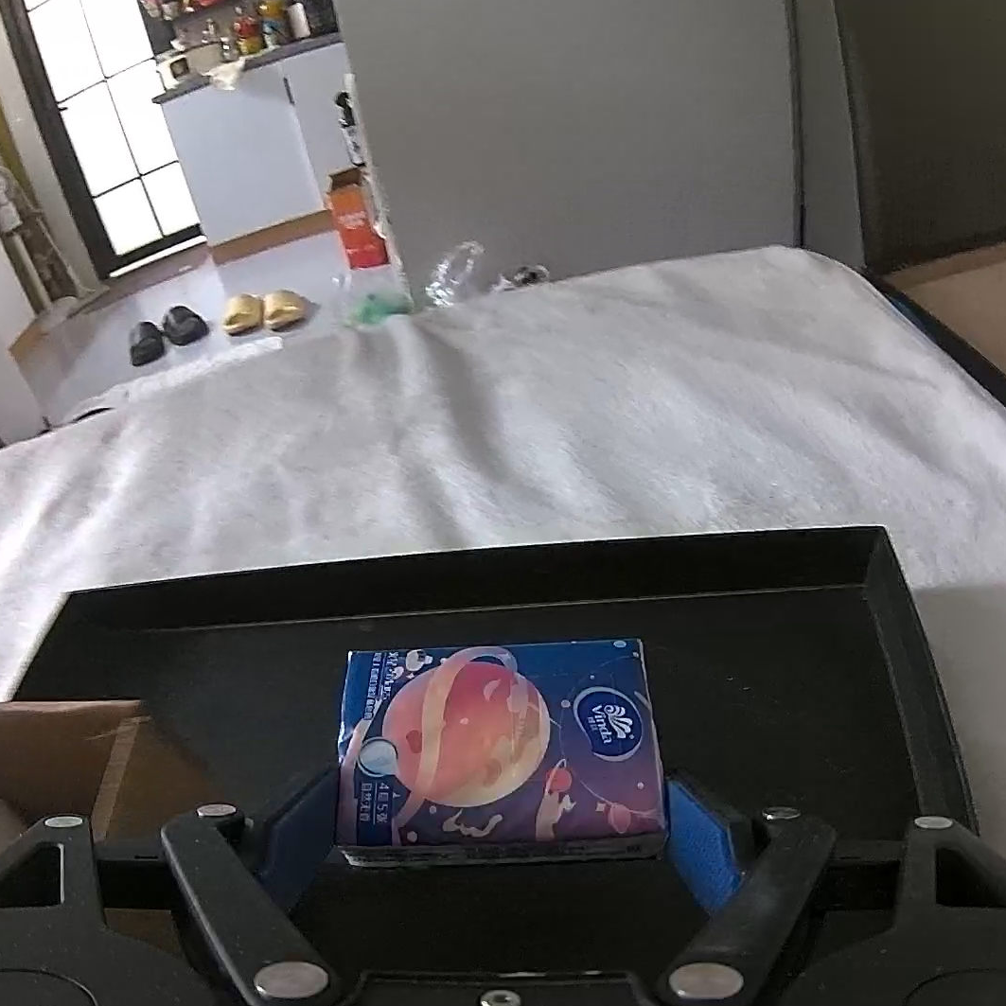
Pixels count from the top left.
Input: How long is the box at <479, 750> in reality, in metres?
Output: 0.06 m
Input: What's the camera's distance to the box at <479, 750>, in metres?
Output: 0.12 m
